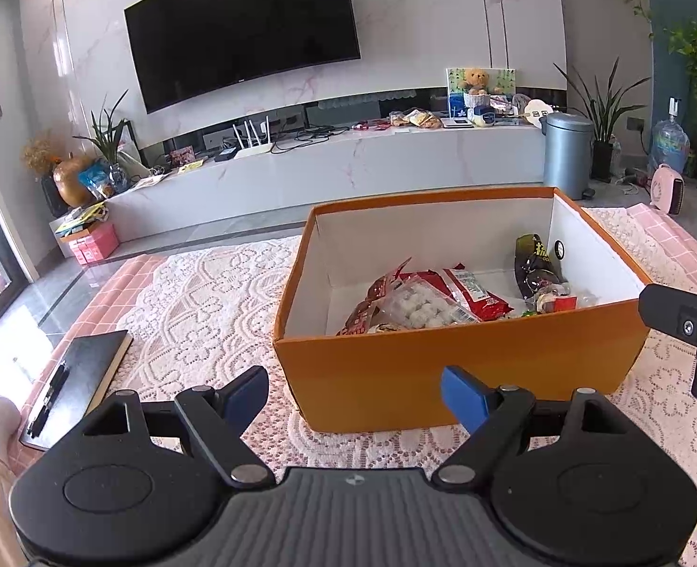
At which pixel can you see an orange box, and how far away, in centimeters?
[384, 381], 23.8 centimeters

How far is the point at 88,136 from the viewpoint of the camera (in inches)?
63.17

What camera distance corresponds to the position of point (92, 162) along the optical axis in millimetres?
1666

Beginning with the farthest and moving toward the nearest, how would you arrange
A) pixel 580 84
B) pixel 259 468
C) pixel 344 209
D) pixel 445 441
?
pixel 580 84, pixel 344 209, pixel 445 441, pixel 259 468

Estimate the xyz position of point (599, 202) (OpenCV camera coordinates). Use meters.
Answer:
(1.210, -0.398, 1.364)

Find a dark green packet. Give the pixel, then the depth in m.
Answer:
(536, 264), 0.374 m

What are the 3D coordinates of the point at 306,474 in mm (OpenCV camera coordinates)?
(-8, 37, 62)

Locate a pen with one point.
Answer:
[48,399]

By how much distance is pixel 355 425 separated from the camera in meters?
0.28

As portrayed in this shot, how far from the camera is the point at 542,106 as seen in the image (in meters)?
1.42

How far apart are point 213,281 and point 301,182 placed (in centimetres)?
125.4

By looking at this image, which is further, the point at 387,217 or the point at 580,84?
the point at 580,84

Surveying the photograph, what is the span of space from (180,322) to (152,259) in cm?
26.0

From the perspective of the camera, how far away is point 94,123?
147.9 cm

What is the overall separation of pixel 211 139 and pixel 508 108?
5.255 ft

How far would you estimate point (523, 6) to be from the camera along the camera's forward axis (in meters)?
1.27

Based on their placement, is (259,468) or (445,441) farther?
(445,441)

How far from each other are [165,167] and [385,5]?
149.6cm

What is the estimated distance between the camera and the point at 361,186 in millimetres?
1685

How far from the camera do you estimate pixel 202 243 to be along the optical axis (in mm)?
1608
